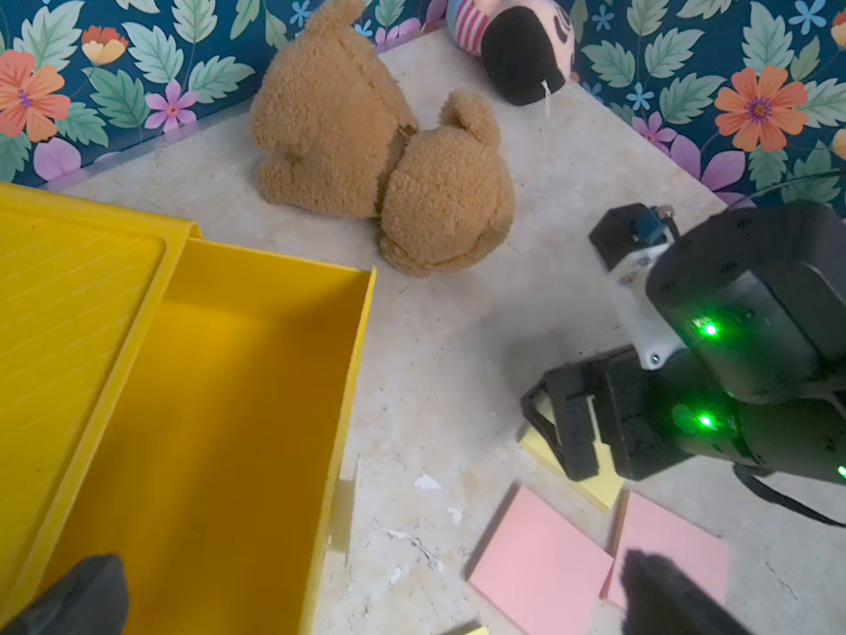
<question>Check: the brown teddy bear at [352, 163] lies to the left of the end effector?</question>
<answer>yep</answer>
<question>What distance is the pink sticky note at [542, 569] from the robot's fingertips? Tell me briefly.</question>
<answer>33.6 cm, roughly.</answer>
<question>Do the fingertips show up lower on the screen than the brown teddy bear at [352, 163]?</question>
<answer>Yep.</answer>
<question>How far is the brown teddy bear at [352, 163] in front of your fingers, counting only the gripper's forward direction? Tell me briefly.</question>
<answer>Approx. 37.0 cm.</answer>
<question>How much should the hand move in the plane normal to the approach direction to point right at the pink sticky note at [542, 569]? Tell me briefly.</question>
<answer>Move 11.4 cm right and 25.4 cm down.</answer>
